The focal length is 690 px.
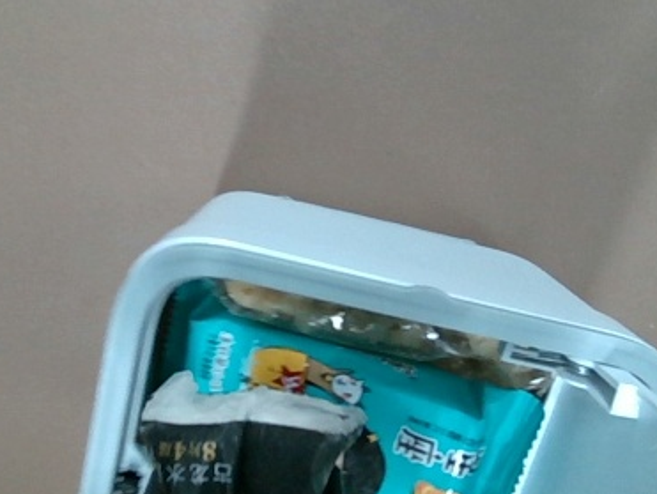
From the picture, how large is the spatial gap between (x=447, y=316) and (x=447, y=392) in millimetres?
35

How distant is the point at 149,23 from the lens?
265mm

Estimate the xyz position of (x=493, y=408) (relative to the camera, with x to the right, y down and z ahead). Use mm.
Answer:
(47, 47, 200)

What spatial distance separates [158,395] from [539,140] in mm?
193

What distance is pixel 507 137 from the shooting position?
0.912 ft

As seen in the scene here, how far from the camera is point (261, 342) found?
19.0cm

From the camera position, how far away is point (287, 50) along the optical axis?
0.881 feet

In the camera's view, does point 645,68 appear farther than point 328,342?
Yes

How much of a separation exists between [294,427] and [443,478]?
83 millimetres

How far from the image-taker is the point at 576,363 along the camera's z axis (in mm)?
181

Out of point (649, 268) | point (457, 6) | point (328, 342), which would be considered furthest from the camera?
point (649, 268)

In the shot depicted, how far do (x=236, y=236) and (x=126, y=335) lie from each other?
37 millimetres

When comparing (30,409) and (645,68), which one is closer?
(645,68)

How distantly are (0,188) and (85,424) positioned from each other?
110 millimetres

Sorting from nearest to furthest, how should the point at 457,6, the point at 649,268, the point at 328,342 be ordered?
the point at 328,342 → the point at 457,6 → the point at 649,268

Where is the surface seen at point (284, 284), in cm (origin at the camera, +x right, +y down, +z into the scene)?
(-1.1, 0.9, 17.0)

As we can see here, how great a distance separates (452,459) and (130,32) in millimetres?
196

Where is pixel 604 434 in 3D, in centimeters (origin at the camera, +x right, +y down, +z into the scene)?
(7.2, 4.9, 18.2)

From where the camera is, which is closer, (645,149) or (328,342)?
(328,342)

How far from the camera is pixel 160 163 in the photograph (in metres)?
0.277

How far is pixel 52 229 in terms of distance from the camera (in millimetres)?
281

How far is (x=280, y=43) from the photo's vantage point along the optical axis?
0.268m

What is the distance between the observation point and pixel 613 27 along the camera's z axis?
0.269 m
